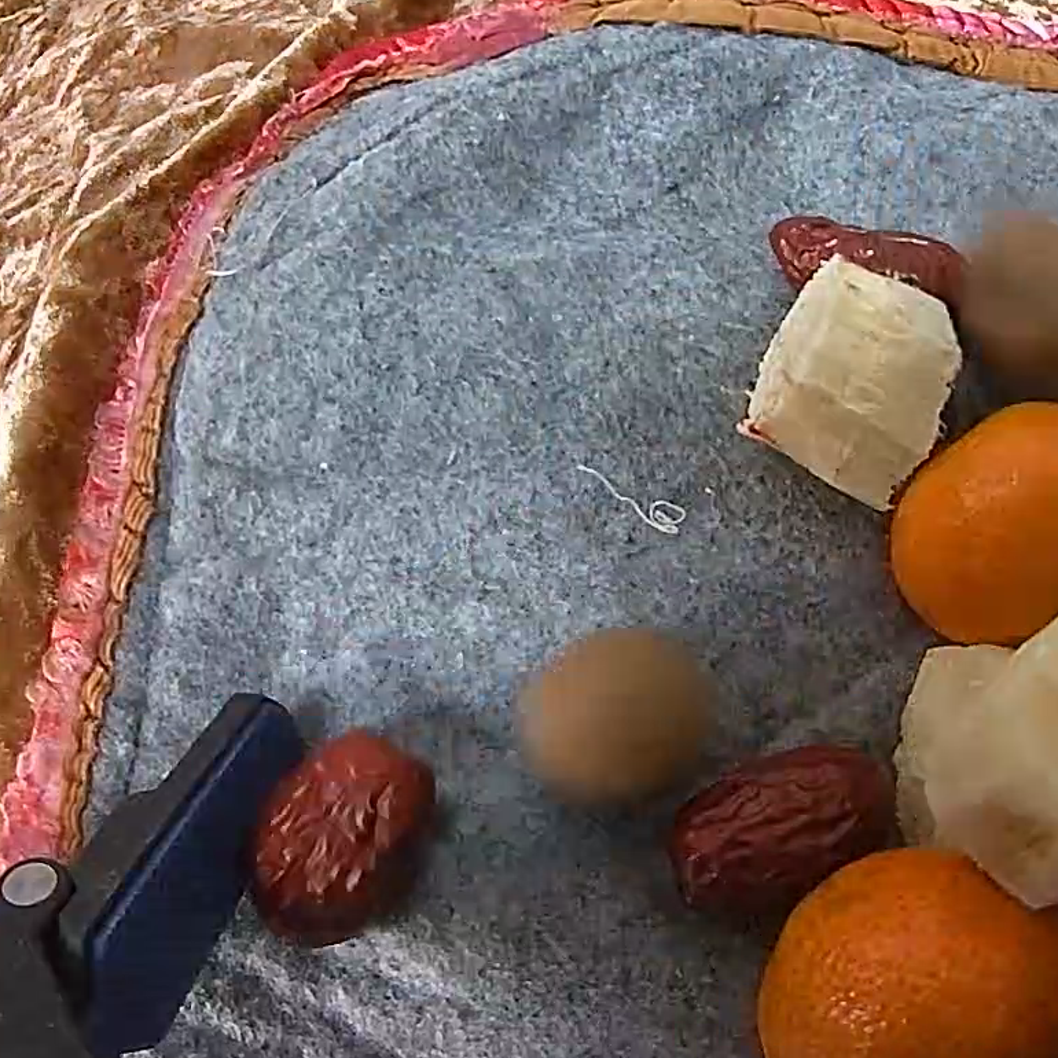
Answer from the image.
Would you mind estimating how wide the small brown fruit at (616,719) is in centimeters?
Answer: 2.2 cm
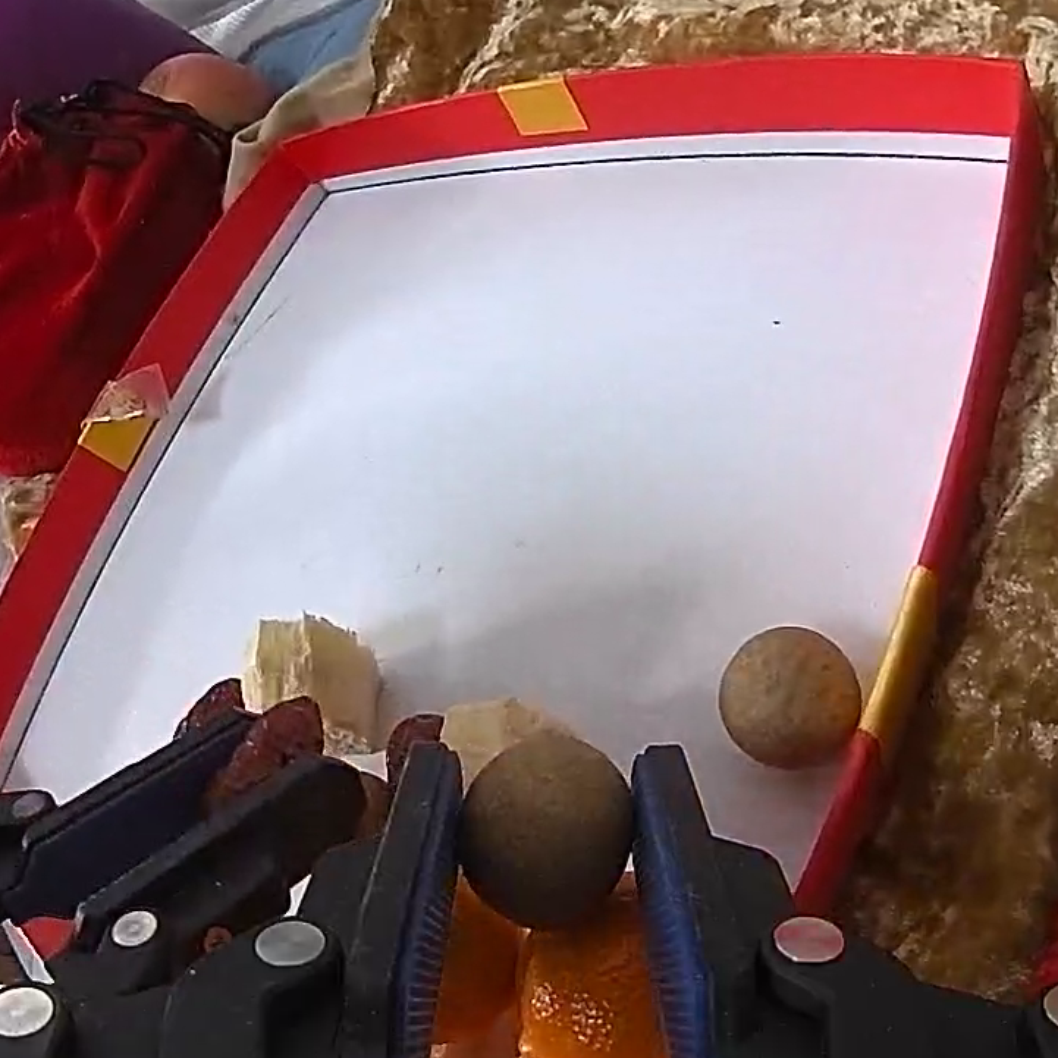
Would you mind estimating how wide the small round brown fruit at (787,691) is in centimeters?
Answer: 2.2 cm
